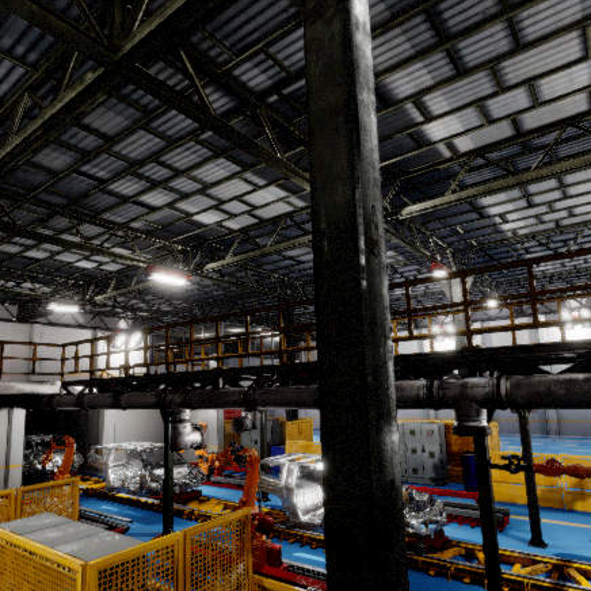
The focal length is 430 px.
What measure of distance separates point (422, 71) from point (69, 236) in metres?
12.6

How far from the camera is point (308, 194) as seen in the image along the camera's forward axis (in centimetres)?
1277

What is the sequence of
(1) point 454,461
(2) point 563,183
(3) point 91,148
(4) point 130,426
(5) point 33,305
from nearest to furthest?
(3) point 91,148
(2) point 563,183
(1) point 454,461
(4) point 130,426
(5) point 33,305

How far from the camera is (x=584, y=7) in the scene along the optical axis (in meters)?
6.88

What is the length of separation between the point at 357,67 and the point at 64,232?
13949mm

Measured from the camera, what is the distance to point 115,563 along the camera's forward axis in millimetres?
3656

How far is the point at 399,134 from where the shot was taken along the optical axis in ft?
32.3

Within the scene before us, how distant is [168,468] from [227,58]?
9.54 m

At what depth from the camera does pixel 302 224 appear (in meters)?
14.8

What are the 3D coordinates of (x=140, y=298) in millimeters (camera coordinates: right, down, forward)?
(-9131, 281, 25425)

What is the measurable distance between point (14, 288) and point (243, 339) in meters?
14.0

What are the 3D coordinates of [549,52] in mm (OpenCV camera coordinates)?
(4343, -4131, 7745)

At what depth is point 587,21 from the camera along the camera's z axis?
23.1 ft

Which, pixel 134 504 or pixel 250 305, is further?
pixel 250 305

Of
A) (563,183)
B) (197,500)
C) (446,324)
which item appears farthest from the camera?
(446,324)

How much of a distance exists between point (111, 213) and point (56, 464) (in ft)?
40.0

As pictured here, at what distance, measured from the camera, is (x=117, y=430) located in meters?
20.3

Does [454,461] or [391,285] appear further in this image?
[454,461]

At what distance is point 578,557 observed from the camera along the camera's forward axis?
28.4 feet

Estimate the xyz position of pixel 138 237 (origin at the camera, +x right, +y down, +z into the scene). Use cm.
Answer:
(-555, -198, 1547)

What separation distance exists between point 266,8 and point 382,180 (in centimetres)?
615

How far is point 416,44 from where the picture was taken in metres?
7.45

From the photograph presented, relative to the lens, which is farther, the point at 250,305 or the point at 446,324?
the point at 446,324
